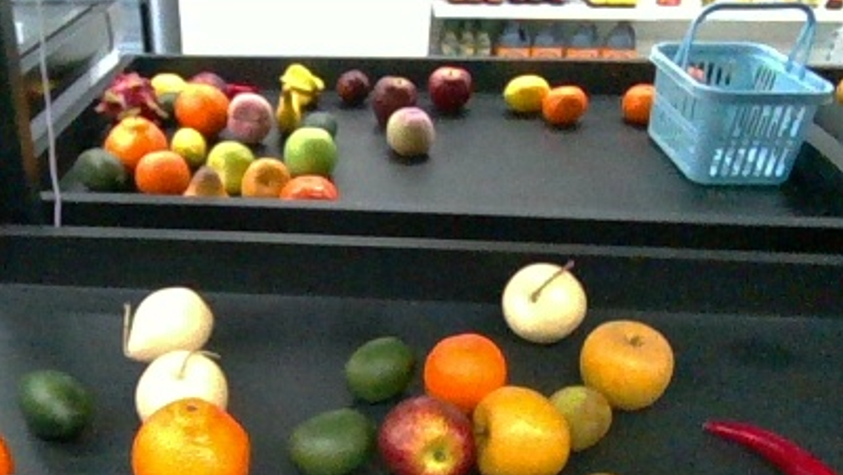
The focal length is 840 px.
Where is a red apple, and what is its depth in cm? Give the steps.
Position in the image: (423, 440)
Endpoints: (377, 443), (474, 443)
Size in pixels = 474 - 377 = 97 px
Actual size ≈ 8.2 cm
Depth = focal length · actual size / size in pixels = 840 · 8.2 / 97 = 71.0 cm
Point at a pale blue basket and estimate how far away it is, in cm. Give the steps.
Position in the image: (732, 125)
Endpoints: (654, 93), (831, 93)
Size in pixels = 831 - 654 = 177 px
Actual size ≈ 25.3 cm
Depth = focal length · actual size / size in pixels = 840 · 25.3 / 177 = 120.1 cm
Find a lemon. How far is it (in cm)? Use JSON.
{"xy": [526, 91], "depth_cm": 152.9}
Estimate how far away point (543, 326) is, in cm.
88.4
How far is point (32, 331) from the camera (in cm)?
96.0
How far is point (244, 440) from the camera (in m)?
0.70
